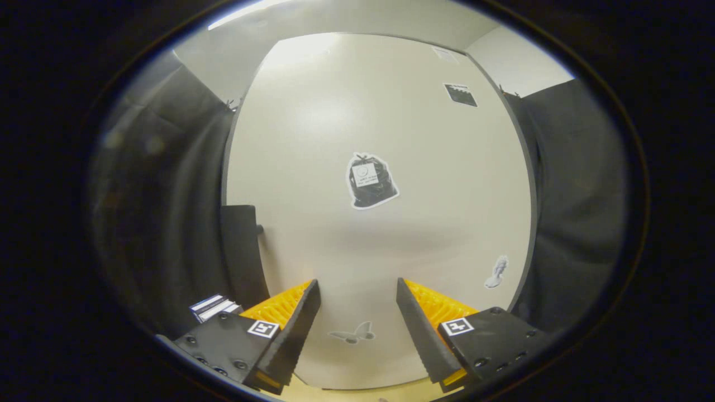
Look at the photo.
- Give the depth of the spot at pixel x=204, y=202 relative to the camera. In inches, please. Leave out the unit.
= 21.4
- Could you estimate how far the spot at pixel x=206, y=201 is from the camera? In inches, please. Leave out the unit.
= 21.8
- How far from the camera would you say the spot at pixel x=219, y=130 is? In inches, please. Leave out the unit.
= 23.3
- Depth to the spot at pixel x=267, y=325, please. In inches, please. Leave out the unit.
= 2.6
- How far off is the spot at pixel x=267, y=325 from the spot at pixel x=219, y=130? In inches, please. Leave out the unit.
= 37.6
